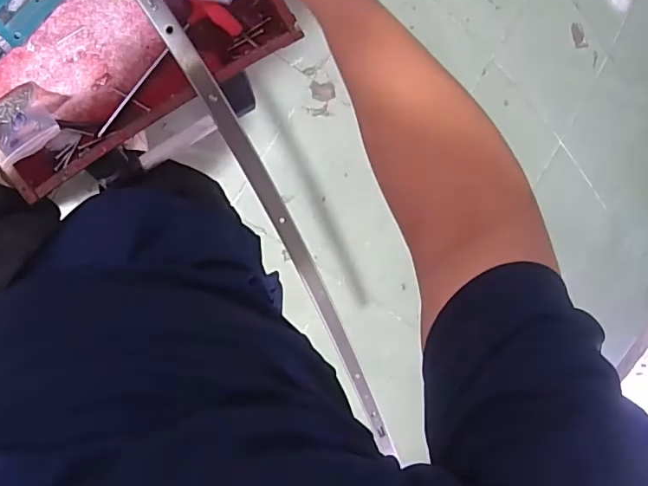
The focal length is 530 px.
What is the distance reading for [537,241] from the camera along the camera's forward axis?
0.302 meters

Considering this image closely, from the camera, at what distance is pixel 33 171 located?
52.6 centimetres

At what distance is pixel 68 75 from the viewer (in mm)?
533

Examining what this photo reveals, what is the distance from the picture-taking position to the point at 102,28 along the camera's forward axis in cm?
52.9

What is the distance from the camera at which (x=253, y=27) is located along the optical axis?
588 mm

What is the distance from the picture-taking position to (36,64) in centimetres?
51.6

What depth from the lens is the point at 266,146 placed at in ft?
4.418

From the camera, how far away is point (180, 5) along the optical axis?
1.813ft

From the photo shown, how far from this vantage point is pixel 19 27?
17.23 inches
